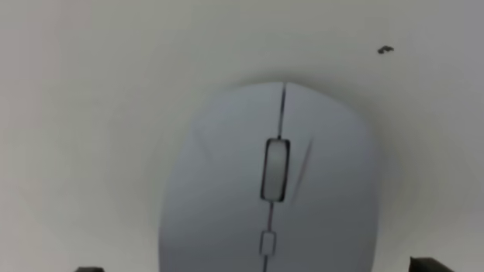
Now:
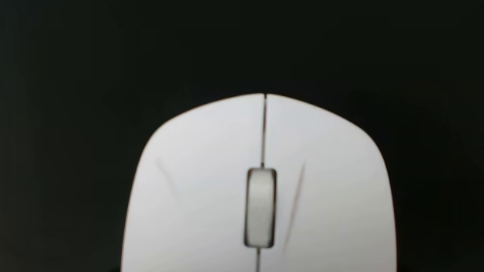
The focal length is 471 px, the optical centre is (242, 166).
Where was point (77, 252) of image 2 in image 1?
out of view
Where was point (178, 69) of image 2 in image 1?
out of view
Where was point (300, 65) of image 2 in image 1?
out of view
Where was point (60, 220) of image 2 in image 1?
out of view
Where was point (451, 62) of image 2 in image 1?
out of view
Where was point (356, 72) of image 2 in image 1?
out of view
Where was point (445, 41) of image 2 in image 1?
out of view
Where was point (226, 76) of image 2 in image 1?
out of view
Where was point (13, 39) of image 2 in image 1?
out of view
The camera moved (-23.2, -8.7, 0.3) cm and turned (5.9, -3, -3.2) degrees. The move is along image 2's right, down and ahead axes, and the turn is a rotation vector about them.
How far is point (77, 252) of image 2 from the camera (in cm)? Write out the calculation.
In image 1: out of view, so can't triangulate
Estimated depth ≈ 16.2 cm
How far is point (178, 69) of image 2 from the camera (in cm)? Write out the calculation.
In image 1: out of view, so can't triangulate
Estimated depth ≈ 15.0 cm
